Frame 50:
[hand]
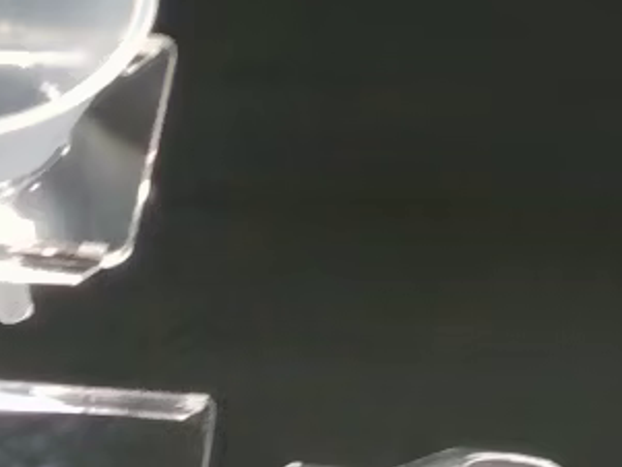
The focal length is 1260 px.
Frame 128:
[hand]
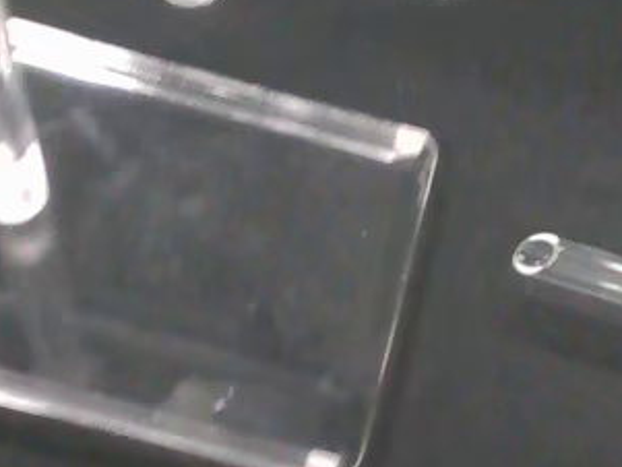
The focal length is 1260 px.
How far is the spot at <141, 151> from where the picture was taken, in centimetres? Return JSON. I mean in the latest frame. {"estimate_cm": 32.6}
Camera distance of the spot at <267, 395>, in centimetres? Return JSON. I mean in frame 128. {"estimate_cm": 30.2}
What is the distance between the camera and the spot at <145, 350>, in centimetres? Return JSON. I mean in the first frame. {"estimate_cm": 48.3}
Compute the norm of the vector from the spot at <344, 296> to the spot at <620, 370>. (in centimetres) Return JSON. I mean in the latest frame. {"estimate_cm": 7.2}
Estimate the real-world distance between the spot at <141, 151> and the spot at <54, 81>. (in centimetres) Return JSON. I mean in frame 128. {"estimate_cm": 3.0}
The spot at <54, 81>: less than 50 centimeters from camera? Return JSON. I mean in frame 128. {"estimate": true}
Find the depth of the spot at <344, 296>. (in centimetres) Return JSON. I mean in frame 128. {"estimate_cm": 31.4}
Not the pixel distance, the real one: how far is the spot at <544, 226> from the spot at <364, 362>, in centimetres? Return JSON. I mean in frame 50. {"estimate_cm": 10.6}
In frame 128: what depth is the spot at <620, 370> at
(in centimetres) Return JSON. {"estimate_cm": 31.4}
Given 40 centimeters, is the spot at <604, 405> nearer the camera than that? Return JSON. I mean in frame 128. {"estimate": true}
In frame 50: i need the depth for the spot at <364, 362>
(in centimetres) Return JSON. {"estimate_cm": 48.2}
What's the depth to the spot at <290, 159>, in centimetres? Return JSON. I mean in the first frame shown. {"estimate_cm": 55.3}
